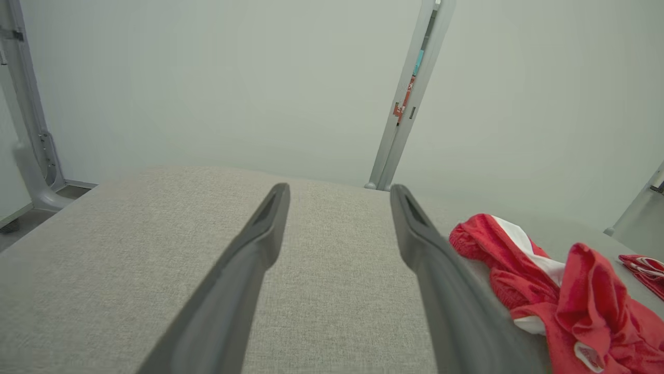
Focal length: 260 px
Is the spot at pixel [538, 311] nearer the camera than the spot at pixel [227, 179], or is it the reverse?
the spot at pixel [538, 311]
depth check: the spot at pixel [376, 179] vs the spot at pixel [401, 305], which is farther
the spot at pixel [376, 179]
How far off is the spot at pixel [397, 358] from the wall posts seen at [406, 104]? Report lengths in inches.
25.2 in
